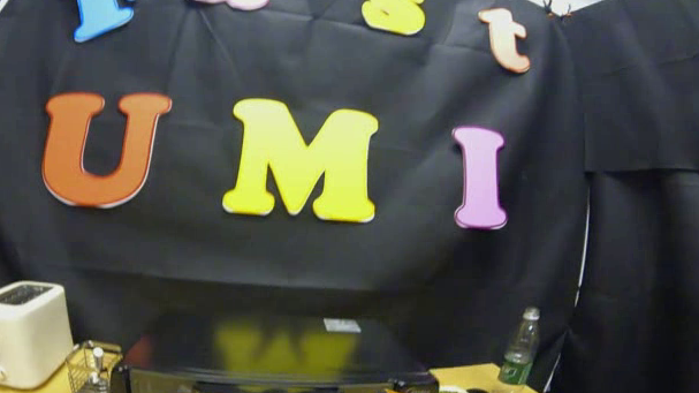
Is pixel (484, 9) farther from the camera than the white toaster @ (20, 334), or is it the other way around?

Pixel (484, 9)

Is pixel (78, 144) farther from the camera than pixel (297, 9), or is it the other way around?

Pixel (297, 9)

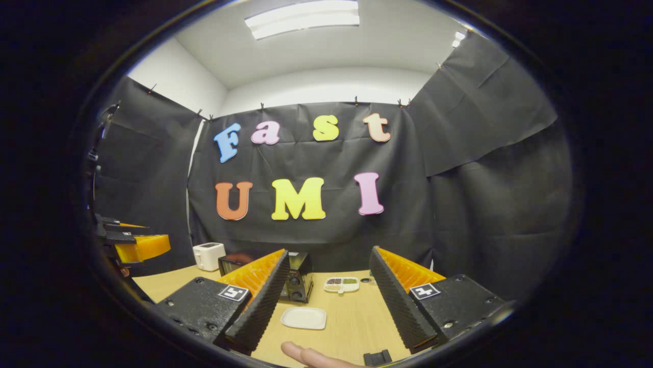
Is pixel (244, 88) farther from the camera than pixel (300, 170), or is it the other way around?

Pixel (244, 88)

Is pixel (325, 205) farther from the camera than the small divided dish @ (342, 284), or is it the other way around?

Pixel (325, 205)

